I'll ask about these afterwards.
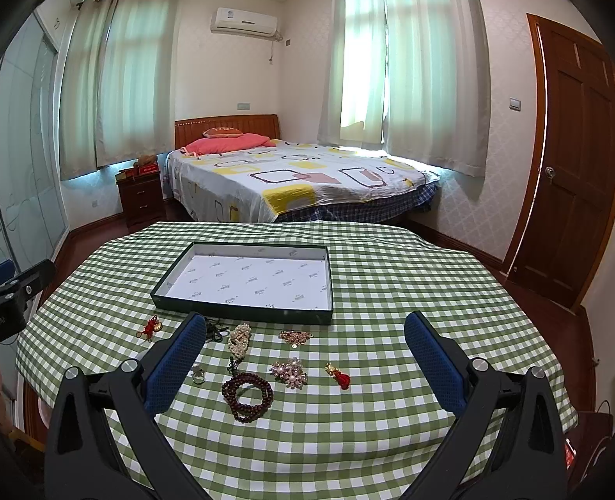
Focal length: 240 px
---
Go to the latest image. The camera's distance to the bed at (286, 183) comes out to 0.92 m.
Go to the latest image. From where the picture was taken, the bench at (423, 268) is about 0.54 m away.
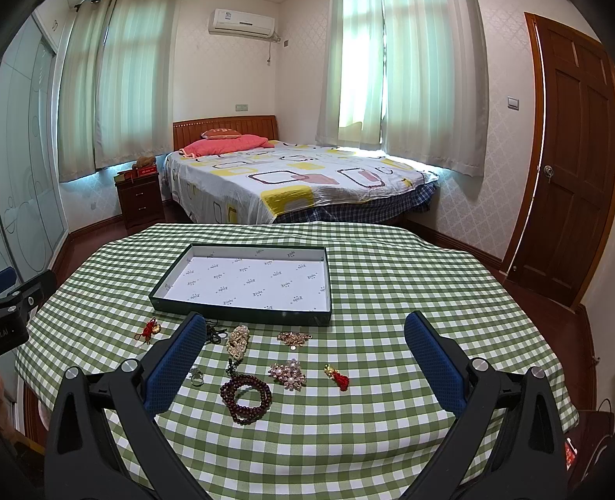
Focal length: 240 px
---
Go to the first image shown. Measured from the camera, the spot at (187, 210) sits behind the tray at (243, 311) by 1.32 m.
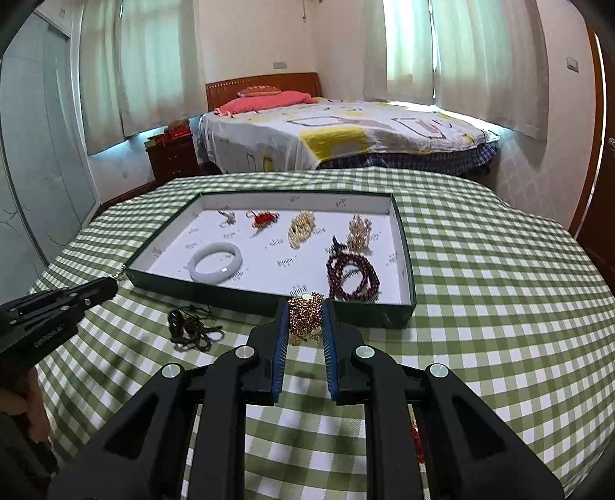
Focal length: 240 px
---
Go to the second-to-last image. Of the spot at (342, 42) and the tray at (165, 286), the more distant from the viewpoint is the spot at (342, 42).
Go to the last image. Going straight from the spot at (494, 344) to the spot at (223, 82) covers 2.77 m.
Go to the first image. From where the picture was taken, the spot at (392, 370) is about 0.30 m away.
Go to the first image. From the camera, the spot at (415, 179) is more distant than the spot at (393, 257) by 0.84 m.
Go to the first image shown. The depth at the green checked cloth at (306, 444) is 0.21 m.
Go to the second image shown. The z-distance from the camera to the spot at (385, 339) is 0.36 m.
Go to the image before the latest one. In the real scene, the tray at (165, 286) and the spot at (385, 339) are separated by 0.43 m, point to point.
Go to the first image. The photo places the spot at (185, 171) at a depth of 1.56 m.
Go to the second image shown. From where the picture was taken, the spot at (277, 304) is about 0.43 m away.
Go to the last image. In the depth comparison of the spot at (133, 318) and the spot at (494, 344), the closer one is the spot at (494, 344).
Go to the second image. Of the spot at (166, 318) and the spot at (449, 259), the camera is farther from the spot at (449, 259).
